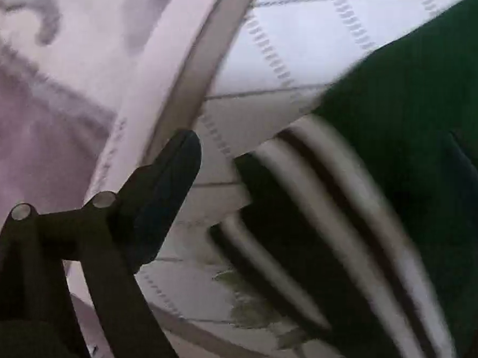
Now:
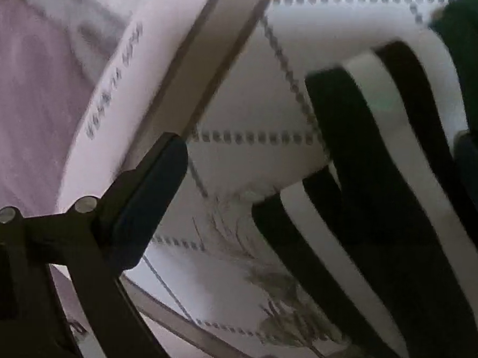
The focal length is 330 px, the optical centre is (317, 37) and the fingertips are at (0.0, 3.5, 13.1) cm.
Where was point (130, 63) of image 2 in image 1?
[120, 143]
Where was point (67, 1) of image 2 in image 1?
[65, 98]
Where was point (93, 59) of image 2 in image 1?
[93, 140]
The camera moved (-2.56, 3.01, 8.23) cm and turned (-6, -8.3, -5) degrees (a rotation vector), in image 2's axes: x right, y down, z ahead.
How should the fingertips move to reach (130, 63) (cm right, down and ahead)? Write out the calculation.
Match in image 1: (120, 143)
Lens distortion: too large to triangulate
Depth ~ 14.2 cm
Right of the camera ~ -9.1 cm
Down from the camera ~ 1.3 cm
Offset = (right, down, depth) - fingertips = (-9.1, 1.3, 14.2) - (0.0, 3.5, 13.1) = (-9.1, -2.2, 1.1) cm
If I closed now, would that point be between the fingertips? no
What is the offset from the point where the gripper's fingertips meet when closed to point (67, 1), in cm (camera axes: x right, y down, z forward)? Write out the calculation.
Match in image 1: (65, 98)
Lens distortion: too large to triangulate
Depth ~ 14.9 cm
Right of the camera ~ -14.4 cm
Down from the camera ~ -2.1 cm
Offset = (right, down, depth) - fingertips = (-14.4, -2.1, 14.9) - (0.0, 3.5, 13.1) = (-14.4, -5.6, 1.8) cm
If I closed now, would that point be between the fingertips? no
